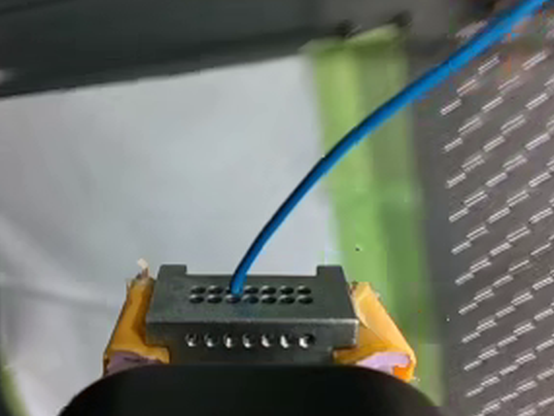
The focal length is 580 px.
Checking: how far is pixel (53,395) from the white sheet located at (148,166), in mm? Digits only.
301
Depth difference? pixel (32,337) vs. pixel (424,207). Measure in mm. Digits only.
202
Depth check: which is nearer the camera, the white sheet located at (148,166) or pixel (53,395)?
white sheet located at (148,166)
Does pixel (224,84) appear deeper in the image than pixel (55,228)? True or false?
false
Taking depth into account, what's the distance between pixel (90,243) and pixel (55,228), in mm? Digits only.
36
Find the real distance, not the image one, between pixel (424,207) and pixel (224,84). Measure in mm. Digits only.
138
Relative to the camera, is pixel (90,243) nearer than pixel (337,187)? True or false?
false
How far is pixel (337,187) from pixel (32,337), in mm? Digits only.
350
